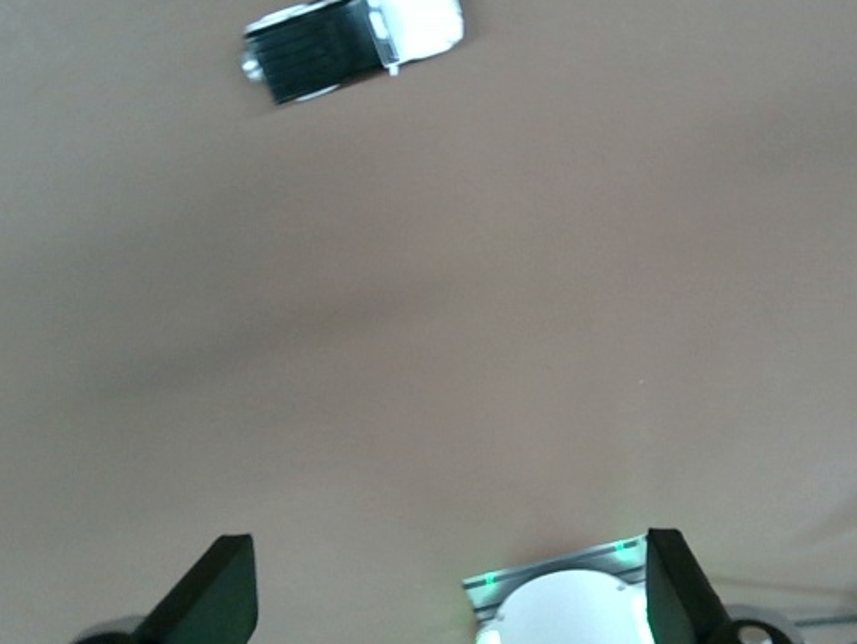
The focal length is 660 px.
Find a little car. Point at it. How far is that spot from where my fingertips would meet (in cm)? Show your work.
Where the fingertips would meet: pixel (455, 546), depth ≈ 16.4 cm
Little car: pixel (354, 36), depth ≈ 40.5 cm
Forward = object depth − fingertip depth = 40.5 − 16.4 = 24.1 cm
Right of the fingertips ≈ -7.7 cm
Down from the fingertips ≈ -22.1 cm
Total distance = √(forward² + right² + down²) = √(24.1² + (-7.7)² + (-22.1)²) = 33.6 cm
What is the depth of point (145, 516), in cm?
57.9
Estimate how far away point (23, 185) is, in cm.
44.6
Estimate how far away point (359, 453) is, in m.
0.57
